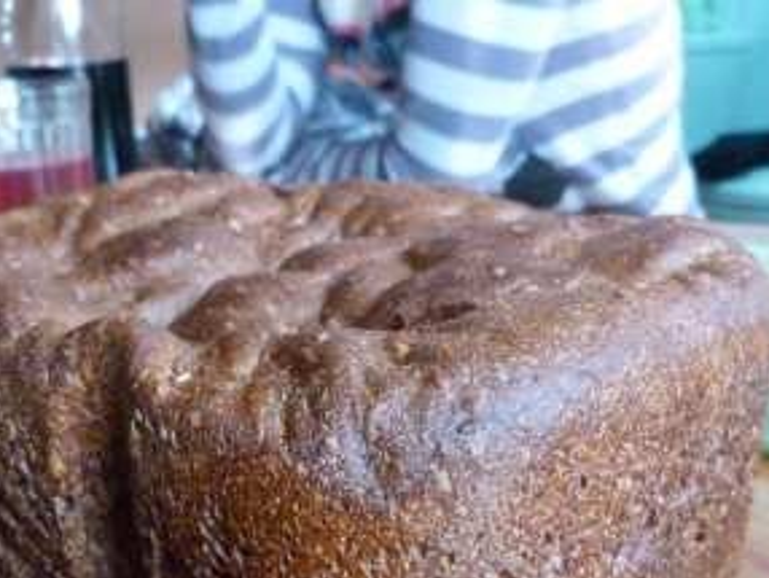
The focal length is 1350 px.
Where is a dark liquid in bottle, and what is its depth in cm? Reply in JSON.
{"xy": [103, 111], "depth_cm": 86.9}
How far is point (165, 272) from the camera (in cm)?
46.9
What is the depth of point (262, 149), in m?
0.840
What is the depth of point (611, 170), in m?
0.771
